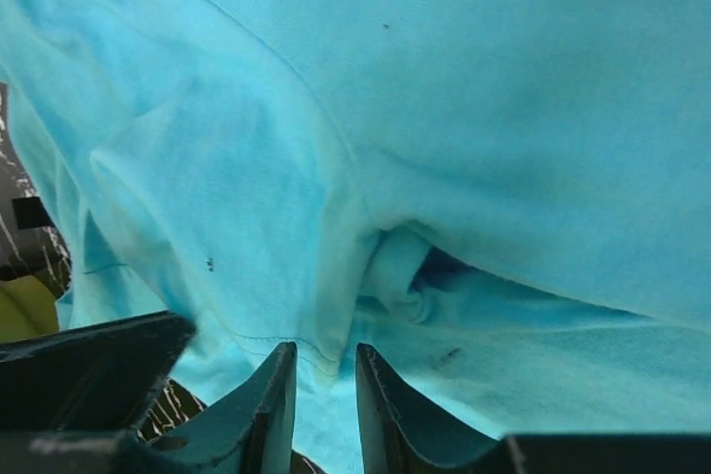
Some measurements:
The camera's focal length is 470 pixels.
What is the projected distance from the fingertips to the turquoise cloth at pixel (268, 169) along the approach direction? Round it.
3 cm
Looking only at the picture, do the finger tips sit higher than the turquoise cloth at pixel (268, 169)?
no
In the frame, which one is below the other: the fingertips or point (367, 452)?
point (367, 452)
